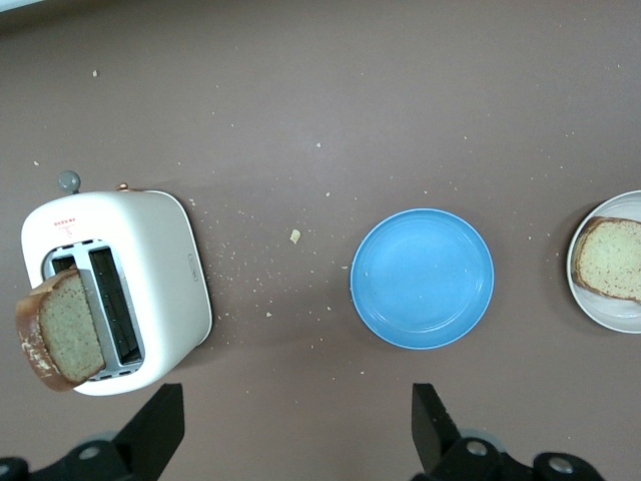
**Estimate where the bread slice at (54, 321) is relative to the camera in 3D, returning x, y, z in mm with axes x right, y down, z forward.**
(-250, 71, 358)

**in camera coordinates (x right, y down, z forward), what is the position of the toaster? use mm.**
(-205, -5, 404)

